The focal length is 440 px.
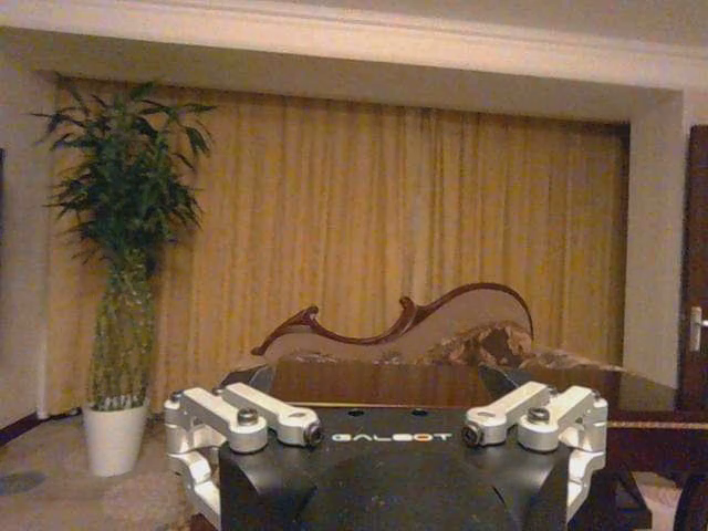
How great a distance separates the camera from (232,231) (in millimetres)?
3062

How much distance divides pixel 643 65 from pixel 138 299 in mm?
3151

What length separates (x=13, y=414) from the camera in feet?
8.764

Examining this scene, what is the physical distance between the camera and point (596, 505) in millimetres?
1472

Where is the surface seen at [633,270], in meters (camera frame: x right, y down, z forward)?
(1.843, -0.007, 2.870)

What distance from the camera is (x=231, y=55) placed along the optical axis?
2.409 metres

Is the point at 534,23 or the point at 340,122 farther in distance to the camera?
the point at 340,122

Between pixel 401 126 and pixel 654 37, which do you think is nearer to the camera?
pixel 654 37

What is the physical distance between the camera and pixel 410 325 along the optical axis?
2.670 meters

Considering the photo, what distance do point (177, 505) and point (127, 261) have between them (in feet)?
4.090

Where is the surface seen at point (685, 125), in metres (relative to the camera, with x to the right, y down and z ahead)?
(1.925, -0.853, 2.520)

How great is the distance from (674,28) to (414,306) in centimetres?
205.9

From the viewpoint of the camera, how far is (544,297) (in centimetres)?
329.9

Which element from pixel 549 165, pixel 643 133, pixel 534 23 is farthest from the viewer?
pixel 549 165

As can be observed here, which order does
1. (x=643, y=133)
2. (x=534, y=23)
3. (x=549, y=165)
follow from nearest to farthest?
(x=534, y=23), (x=643, y=133), (x=549, y=165)

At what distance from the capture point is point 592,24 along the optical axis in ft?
7.654

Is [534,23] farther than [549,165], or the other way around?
[549,165]

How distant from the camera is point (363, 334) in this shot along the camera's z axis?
3173 mm

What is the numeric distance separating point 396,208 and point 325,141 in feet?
2.313

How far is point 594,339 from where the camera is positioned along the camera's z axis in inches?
131.23

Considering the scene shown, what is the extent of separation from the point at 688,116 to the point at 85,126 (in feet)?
11.249

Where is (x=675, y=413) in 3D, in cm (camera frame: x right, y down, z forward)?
(78.6, 34.9, 106.1)

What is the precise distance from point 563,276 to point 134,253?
9.692ft
